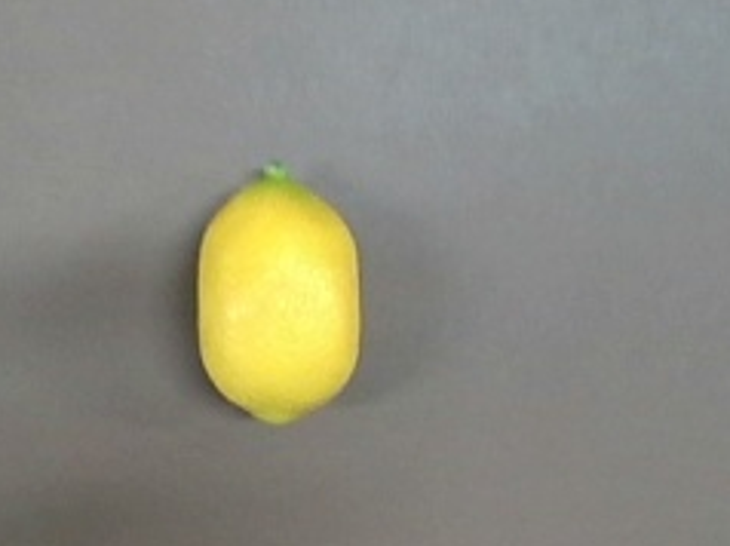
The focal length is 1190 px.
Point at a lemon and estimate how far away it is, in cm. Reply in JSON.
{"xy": [280, 253], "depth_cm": 40.8}
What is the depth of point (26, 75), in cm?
44.9
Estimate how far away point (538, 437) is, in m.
0.474
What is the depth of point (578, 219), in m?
0.457
